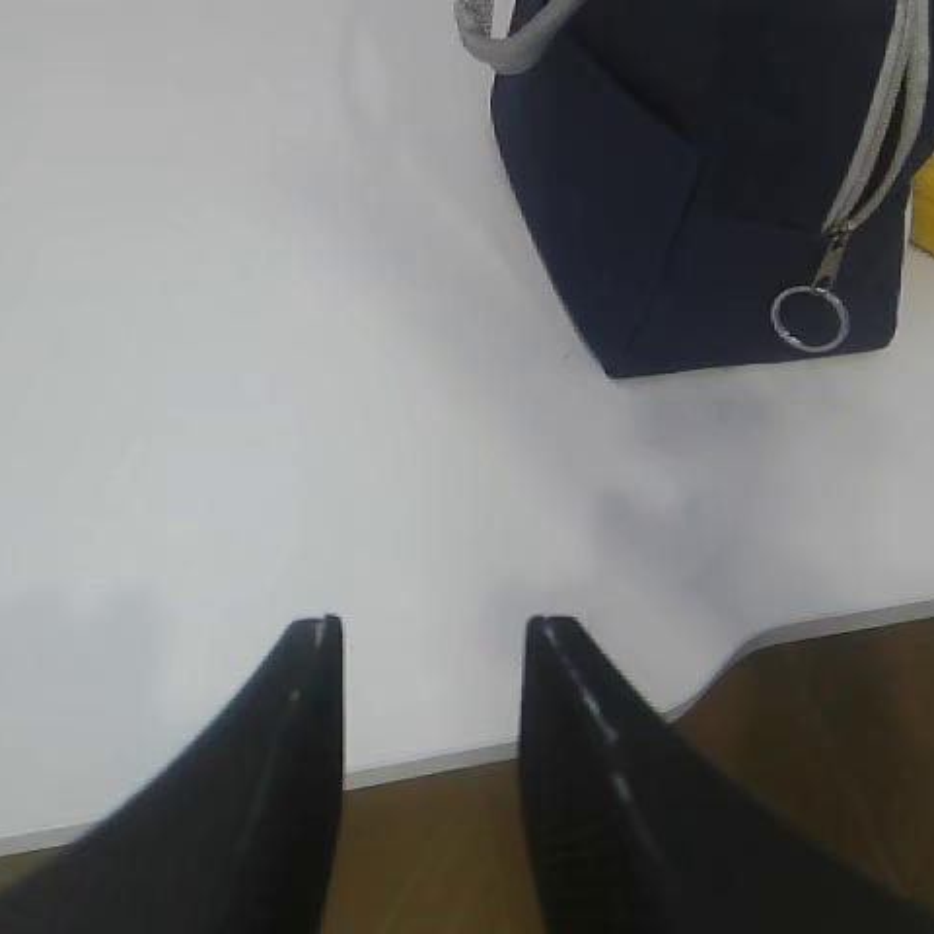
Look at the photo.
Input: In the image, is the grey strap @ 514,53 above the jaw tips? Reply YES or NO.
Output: YES.
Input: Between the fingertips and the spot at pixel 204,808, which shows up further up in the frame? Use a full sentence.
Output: The fingertips are further up in the frame.
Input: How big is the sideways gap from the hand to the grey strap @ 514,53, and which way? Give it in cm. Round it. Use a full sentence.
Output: The side-to-side move that centers the gripper on the grey strap @ 514,53 is 4 cm to the right.
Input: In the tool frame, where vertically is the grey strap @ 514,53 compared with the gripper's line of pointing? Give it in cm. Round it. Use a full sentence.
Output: The gripper's vertical error to the grey strap @ 514,53, expressed in its own frame, is 8 cm up.
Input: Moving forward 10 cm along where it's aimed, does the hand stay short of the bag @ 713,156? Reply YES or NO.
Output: YES
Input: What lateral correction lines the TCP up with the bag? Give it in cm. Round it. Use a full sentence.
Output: To line the gripper up with the bag, it needs to move 10 cm to the right.
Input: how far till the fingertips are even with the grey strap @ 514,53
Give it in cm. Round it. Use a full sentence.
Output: Only counting the approach direction, the grey strap @ 514,53 is forward of the fingertip plane by 32 cm.
